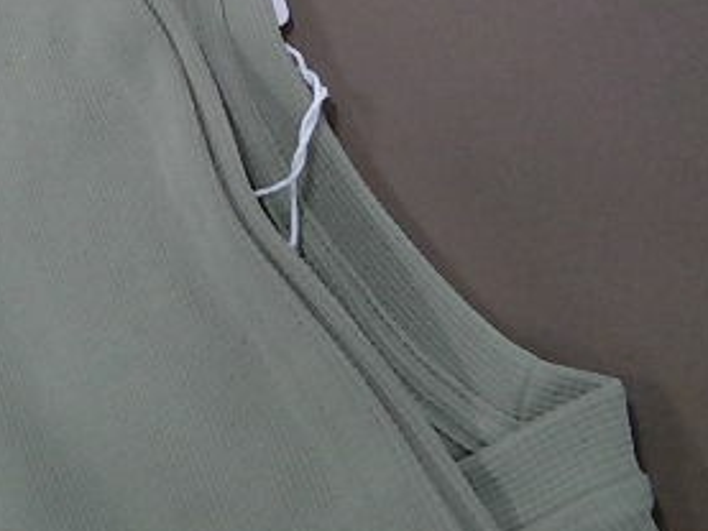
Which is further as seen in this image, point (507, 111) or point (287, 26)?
point (287, 26)

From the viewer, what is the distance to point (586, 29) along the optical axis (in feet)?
0.924

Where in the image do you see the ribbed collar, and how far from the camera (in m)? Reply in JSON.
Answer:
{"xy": [497, 409], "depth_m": 0.278}

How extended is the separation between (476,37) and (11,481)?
0.176m

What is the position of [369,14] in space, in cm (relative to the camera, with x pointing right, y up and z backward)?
(0.4, 6.5, -30.6)

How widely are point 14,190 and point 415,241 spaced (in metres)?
0.128

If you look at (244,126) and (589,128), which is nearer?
(589,128)

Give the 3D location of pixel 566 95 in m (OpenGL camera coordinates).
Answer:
(0.049, 0.040, -0.282)

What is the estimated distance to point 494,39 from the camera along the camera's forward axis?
291 millimetres

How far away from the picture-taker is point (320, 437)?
0.291m

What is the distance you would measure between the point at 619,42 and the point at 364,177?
0.228 feet

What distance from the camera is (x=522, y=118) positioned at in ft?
0.939

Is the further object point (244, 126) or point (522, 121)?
point (244, 126)

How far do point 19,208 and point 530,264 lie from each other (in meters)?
0.154

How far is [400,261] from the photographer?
11.51 inches

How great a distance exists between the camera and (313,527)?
0.953 ft

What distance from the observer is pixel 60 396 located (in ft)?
1.078

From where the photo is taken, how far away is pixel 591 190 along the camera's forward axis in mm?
278
